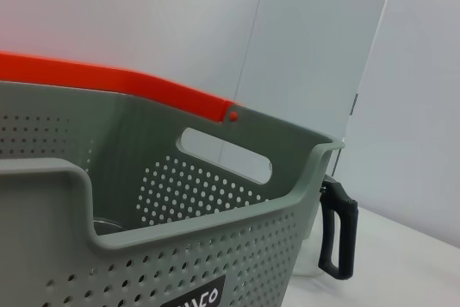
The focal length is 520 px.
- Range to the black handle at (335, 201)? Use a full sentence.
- The camera is separated from the black handle at (335, 201) by 593mm.
